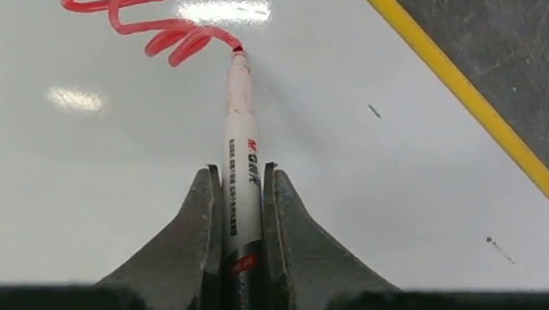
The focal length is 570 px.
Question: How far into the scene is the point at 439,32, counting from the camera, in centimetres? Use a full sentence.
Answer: The point at 439,32 appears at a camera distance of 41.5 centimetres.

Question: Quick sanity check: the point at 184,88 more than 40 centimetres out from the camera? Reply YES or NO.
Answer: NO.

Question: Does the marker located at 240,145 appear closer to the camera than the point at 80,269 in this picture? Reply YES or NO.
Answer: YES.

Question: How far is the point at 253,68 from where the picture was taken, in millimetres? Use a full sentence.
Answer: The depth of the point at 253,68 is 182 millimetres.

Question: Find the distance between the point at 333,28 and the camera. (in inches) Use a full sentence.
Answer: From the lens, the point at 333,28 is about 6.8 inches away.

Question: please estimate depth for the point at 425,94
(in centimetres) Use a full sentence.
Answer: Measured from the camera, the point at 425,94 is 17.9 centimetres away.

